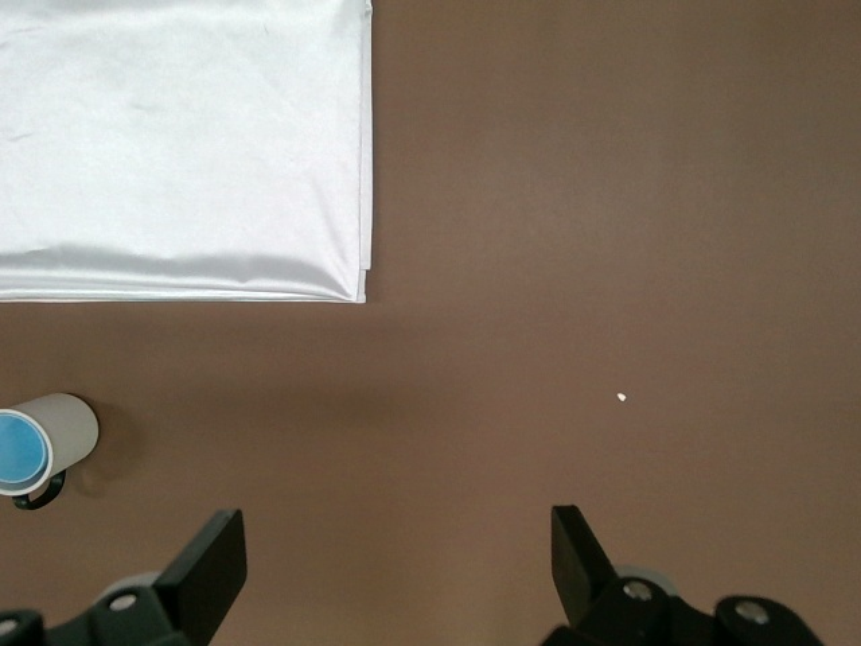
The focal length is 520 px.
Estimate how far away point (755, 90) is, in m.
0.557
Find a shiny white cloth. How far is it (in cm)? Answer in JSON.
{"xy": [186, 137], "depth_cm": 57.9}
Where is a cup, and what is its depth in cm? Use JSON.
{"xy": [49, 434], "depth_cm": 54.3}
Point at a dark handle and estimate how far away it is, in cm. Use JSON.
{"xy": [22, 501], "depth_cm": 58.4}
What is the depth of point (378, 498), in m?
0.627
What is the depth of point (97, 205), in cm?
58.9
